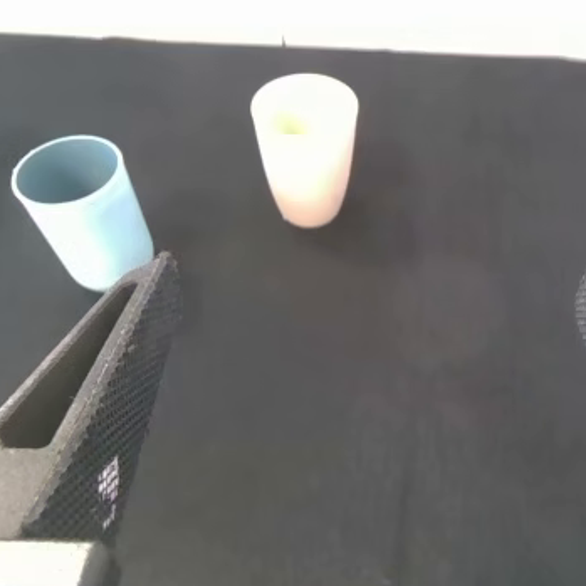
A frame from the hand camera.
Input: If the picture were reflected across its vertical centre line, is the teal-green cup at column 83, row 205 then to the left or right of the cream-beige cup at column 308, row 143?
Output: Right
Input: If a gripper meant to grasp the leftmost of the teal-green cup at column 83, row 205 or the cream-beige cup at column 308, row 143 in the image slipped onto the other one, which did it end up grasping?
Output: The cream-beige cup
